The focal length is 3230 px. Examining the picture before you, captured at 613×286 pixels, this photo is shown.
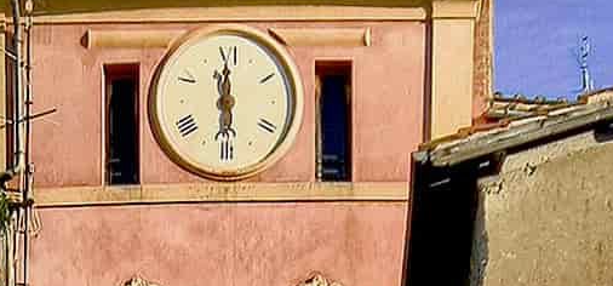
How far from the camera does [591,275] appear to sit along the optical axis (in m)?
18.7

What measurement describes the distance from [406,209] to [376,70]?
164 cm

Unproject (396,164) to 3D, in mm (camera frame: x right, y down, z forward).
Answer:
(953, 224, 34193)

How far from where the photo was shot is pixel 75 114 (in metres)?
34.3

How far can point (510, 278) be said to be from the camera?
738 inches

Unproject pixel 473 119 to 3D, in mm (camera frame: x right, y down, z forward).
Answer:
(1770, -251, 34437)

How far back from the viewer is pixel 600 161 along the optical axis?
18880 mm

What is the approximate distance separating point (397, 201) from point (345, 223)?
594 mm

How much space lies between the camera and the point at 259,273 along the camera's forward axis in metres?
33.8

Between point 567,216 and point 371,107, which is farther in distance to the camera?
point 371,107

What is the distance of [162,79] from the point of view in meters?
34.4

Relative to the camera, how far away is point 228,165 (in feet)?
112

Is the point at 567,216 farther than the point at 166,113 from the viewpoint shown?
No

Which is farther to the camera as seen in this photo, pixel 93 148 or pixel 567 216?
pixel 93 148

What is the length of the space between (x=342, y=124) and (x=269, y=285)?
202cm

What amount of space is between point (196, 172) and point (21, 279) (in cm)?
242

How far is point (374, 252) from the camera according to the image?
33774mm

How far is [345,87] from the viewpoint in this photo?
34.7 m

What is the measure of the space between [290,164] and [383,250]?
4.73 ft

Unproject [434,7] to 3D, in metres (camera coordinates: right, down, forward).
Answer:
(1.37, -1.45, 34.68)

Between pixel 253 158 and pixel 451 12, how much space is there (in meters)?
2.65
